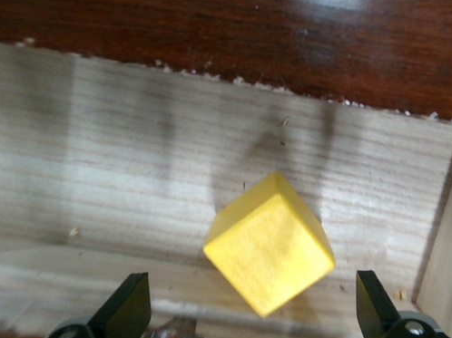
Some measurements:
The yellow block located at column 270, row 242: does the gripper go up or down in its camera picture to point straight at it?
up

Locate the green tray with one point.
Not found

